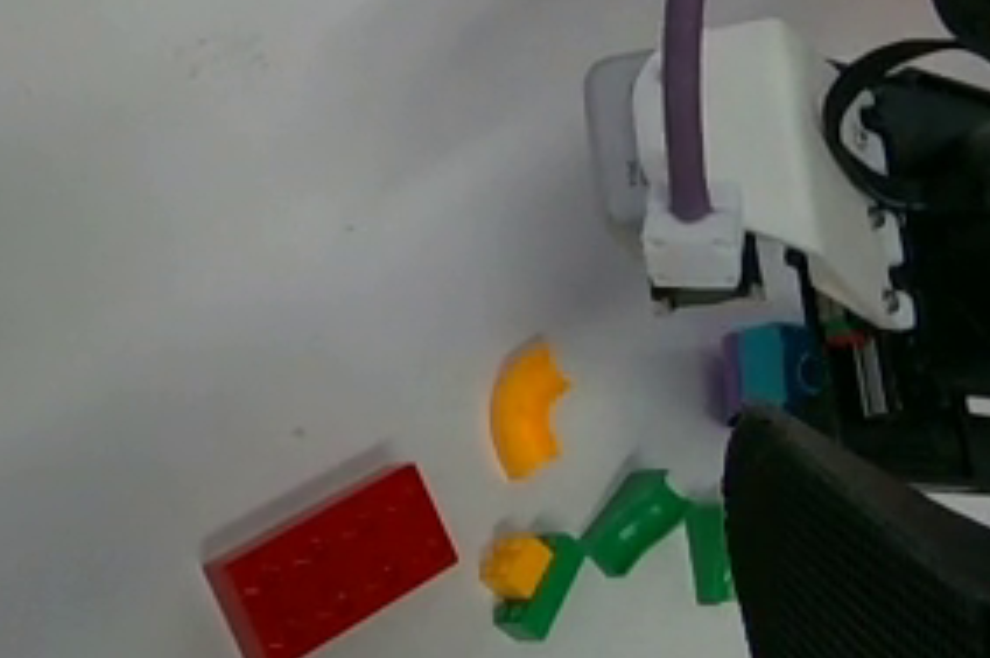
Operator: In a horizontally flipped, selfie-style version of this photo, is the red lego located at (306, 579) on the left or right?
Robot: Right
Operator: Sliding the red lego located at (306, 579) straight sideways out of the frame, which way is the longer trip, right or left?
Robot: Right
